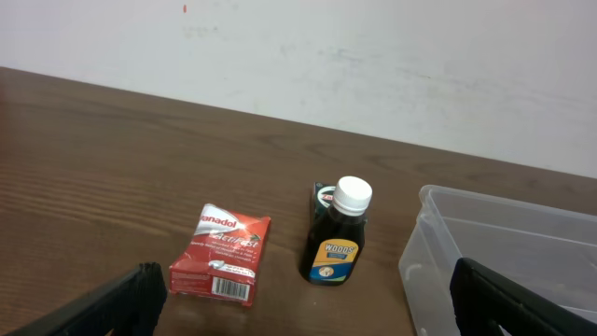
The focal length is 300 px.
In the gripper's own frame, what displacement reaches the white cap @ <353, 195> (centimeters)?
Shift 4.3 cm right, 5.4 cm down and 13.9 cm forward.
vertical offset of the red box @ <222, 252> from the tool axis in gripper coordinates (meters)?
In the gripper's own frame, the vertical correction needed to align with the red box @ <222, 252> is 0.105 m down.
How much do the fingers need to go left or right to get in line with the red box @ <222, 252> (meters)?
Around 0.066 m left.
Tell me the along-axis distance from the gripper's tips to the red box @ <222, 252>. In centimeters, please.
Estimated 12.9 cm.
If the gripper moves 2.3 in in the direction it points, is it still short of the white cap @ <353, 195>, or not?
yes
